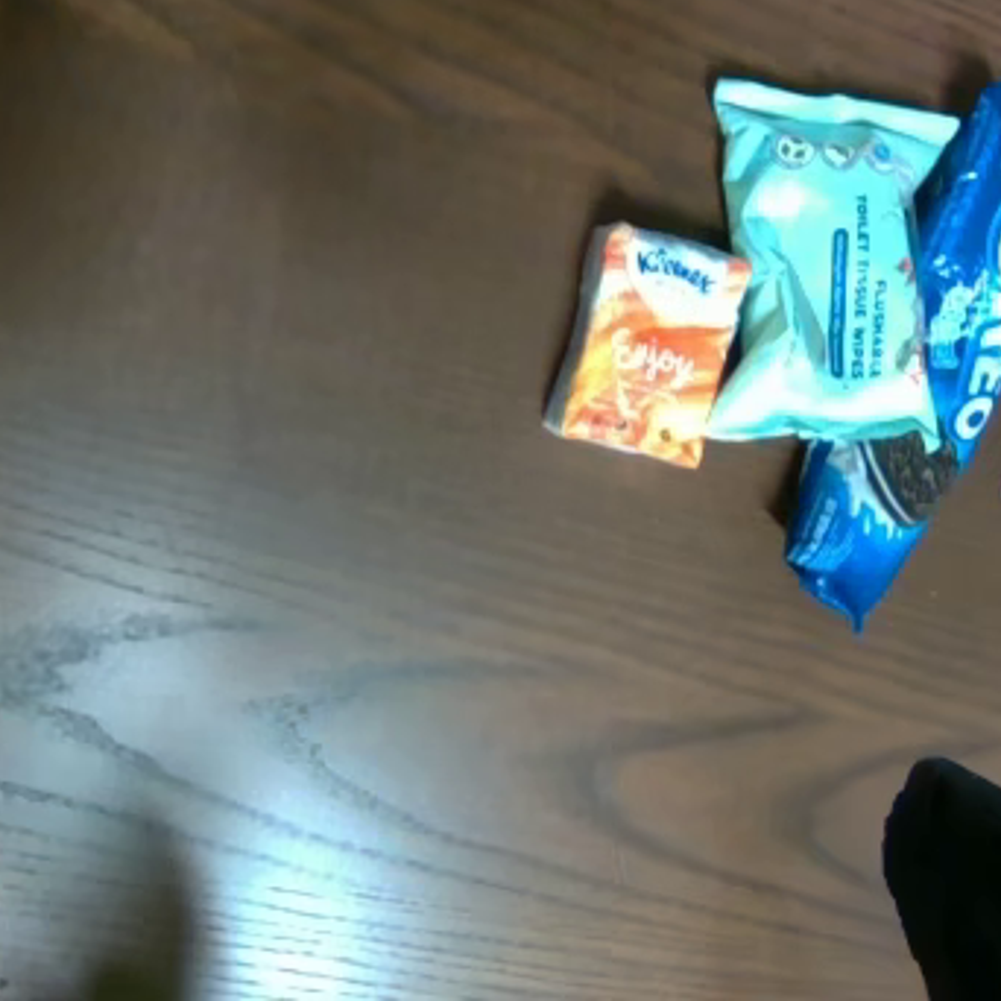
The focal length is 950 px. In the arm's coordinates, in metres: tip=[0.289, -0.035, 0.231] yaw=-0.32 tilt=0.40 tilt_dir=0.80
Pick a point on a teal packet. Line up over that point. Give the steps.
Teal packet: pixel (829, 156)
Spot straight below the gripper: (305, 504)
Gap right in the image ≈ 0.169 m
Gap up in the image ≈ 0.117 m
Image right, in the arm's axes = (cos(yaw), sin(yaw)) = (cos(-0.32), sin(-0.32)) = (0.949, -0.315)
Image up, in the arm's axes = (-sin(yaw), cos(yaw)) = (0.315, 0.949)
Move = gap right × image right + gap up × image up = 0.169 × (0.949, -0.315) + 0.117 × (0.315, 0.949) = (0.197, 0.058) m
Target = tip + move = (0.289, -0.035) + (0.197, 0.058) = (0.486, 0.023) m
Distance to move = √(0.197² + 0.058²) = 0.205 m
Lined up before the move (within 0.02 m)? 0.205 ≥ 0.02, so no
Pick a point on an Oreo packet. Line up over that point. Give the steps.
Oreo packet: pixel (993, 200)
Spot straight below the gripper: (305, 504)
Gap right in the image ≈ 0.232 m
Gap up in the image ≈ 0.106 m
Image right, in the arm's axes = (cos(yaw), sin(yaw)) = (cos(-0.32), sin(-0.32)) = (0.949, -0.315)
Image up, in the arm's axes = (-sin(yaw), cos(yaw)) = (0.315, 0.949)
Move = gap right × image right + gap up × image up = 0.232 × (0.949, -0.315) + 0.106 × (0.315, 0.949) = (0.254, 0.028) m
Target = tip + move = (0.289, -0.035) + (0.254, 0.028) = (0.543, -0.007) m
Distance to move = √(0.254² + 0.028²) = 0.256 m
Lined up before the move (within 0.02 m)? 0.256 ≥ 0.02, so no
